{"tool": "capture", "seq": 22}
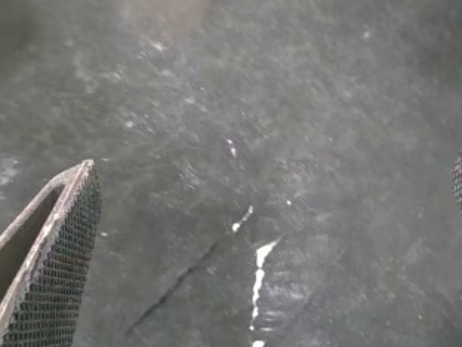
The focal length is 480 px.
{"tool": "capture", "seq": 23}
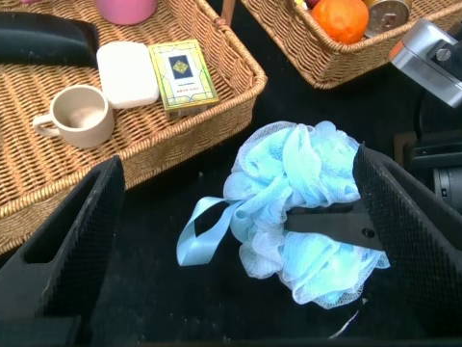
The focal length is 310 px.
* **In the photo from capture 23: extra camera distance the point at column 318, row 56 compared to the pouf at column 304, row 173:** 17.9 centimetres
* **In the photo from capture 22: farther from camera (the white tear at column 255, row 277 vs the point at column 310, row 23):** the point at column 310, row 23
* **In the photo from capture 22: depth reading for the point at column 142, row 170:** 24.6 centimetres
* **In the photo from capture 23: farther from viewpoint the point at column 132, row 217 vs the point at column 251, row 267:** the point at column 132, row 217
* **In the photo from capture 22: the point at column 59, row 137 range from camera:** 24.5 centimetres
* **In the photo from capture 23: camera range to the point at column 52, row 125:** 32.3 centimetres
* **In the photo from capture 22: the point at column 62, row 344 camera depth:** 9.4 centimetres
